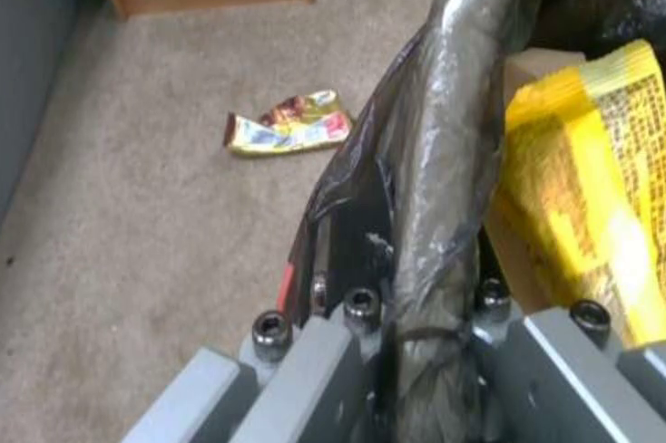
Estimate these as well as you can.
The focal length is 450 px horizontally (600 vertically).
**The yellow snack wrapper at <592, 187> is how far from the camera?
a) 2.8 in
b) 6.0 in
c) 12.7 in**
b

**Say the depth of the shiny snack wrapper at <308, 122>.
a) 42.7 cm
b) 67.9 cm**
b

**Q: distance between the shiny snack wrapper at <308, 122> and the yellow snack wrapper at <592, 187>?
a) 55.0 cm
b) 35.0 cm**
a

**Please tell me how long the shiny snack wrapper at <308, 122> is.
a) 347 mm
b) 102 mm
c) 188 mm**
c

